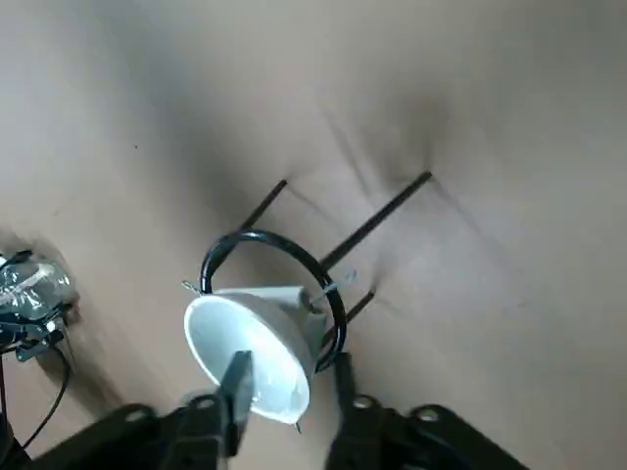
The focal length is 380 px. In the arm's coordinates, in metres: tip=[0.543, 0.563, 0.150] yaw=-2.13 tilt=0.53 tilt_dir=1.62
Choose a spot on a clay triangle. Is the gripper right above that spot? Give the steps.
Clay triangle: pixel (329, 289)
Where the gripper would land: (305, 353)
Gap right in the image ~ 0.004 m
Gap up in the image ~ 0.025 m
Image right, in the arm's axes = (cos(yaw), sin(yaw)) = (cos(-2.13), sin(-2.13)) = (-0.531, -0.848)
Image up, in the arm's axes = (-sin(yaw), cos(yaw)) = (0.848, -0.531)
Move = gap right * image right + gap up * image up = 0.004 * (-0.531, -0.848) + 0.025 * (0.848, -0.531) = (0.019, -0.017) m
Goal = tip + move = (0.543, 0.563) + (0.019, -0.017) = (0.562, 0.546) m
Distance to move = sqrt(0.019**2 + (-0.017)**2) = 0.025 m
Lined up (within 0.02 m)? 0.025 >= 0.02, so no
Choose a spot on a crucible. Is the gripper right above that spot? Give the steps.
Crucible: pixel (276, 364)
Where the gripper would land: (305, 353)
Gap right in the image ~ -0.011 m
Gap up in the image ~ -0.006 m
Image right, in the arm's axes = (cos(yaw), sin(yaw)) = (cos(-2.13), sin(-2.13)) = (-0.531, -0.848)
Image up, in the arm's axes = (-sin(yaw), cos(yaw)) = (0.848, -0.531)
Move = gap right * image right + gap up * image up = -0.011 * (-0.531, -0.848) + (-0.006) * (0.848, -0.531) = (0.001, 0.013) m
Goal = tip + move = (0.543, 0.563) + (0.001, 0.013) = (0.544, 0.576) m
Distance to move = sqrt(0.001**2 + 0.013**2) = 0.013 m
Lined up (within 0.02 m)? 0.013 < 0.02, so yes
